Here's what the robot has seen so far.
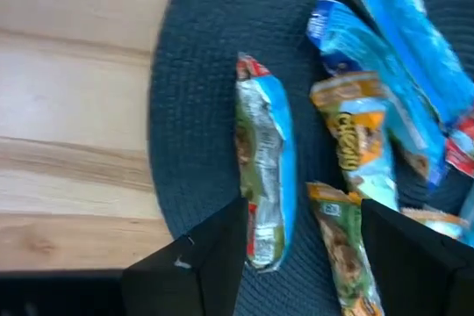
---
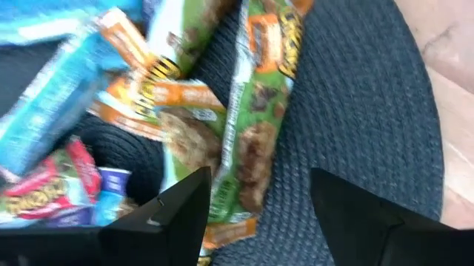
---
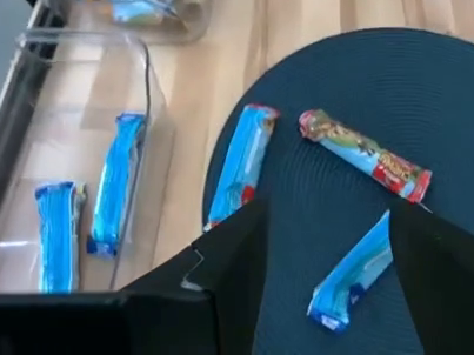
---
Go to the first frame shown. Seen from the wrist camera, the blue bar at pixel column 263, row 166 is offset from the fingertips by 2 cm left.
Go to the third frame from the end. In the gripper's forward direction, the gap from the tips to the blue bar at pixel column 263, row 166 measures 4 cm.
